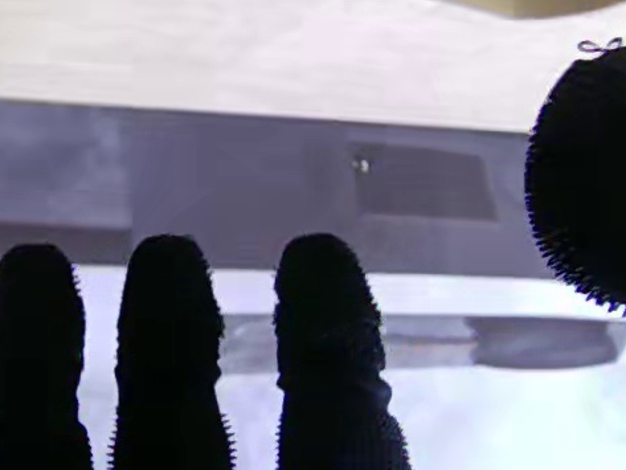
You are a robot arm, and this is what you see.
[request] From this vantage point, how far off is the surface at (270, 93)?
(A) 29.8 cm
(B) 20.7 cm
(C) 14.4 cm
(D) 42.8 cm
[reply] D
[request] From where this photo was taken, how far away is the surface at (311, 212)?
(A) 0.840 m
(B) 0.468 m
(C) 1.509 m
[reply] B
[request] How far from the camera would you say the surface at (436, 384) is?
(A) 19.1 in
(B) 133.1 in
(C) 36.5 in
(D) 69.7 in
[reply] A
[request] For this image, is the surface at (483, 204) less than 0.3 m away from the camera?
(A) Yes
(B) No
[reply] B
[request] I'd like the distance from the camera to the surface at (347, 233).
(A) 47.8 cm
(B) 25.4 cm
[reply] A
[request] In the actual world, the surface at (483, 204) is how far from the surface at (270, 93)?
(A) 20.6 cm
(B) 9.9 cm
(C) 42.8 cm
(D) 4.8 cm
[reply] A
